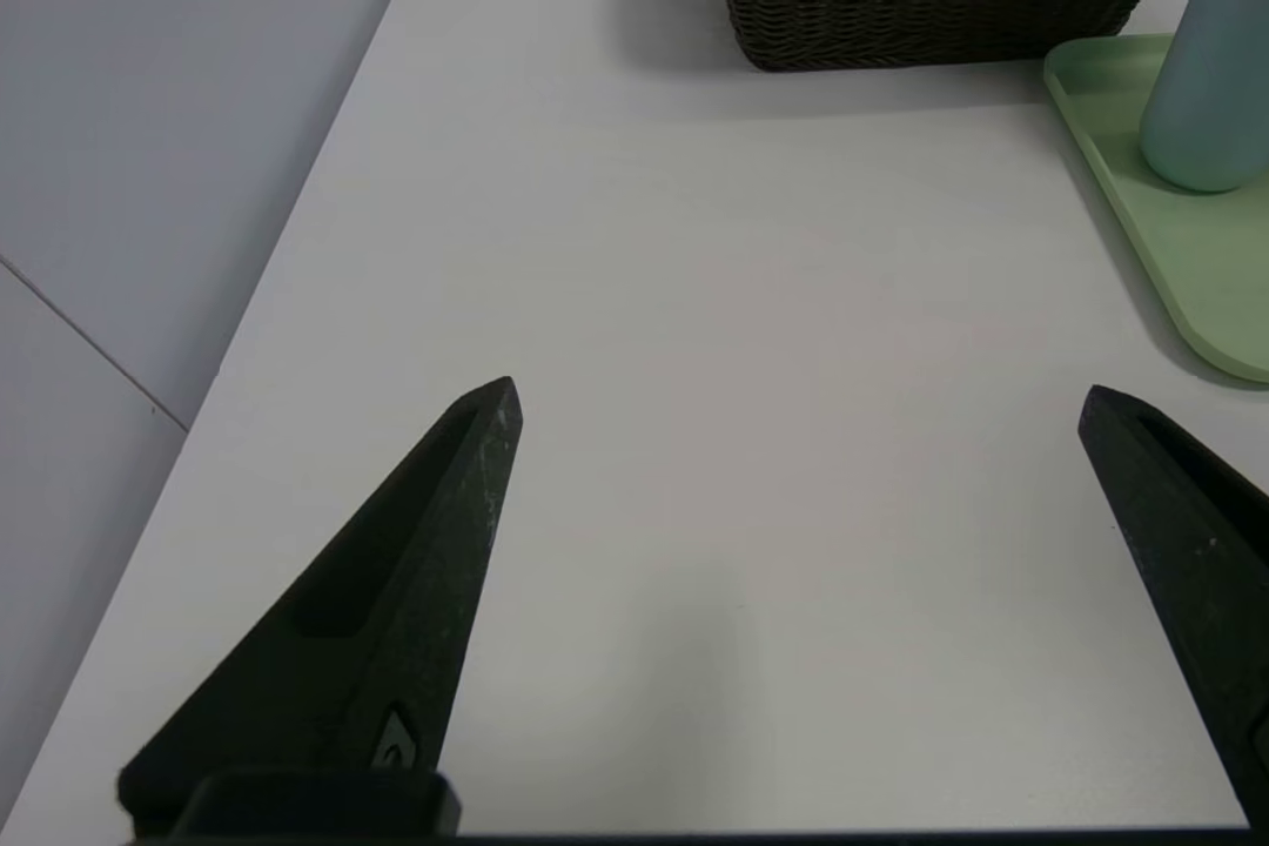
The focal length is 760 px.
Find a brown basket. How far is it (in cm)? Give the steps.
Location: (796, 33)
Edge pixels: (737, 35), (1092, 35)
Size in pixels = 1092 - 737 = 355 px
Physical size ≈ 21.7 cm
Depth = focal length × physical size / size in pixels = 760 × 21.7 / 355 = 46.5 cm
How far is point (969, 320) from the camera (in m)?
0.343
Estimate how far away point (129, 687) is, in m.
0.256
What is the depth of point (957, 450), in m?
0.301
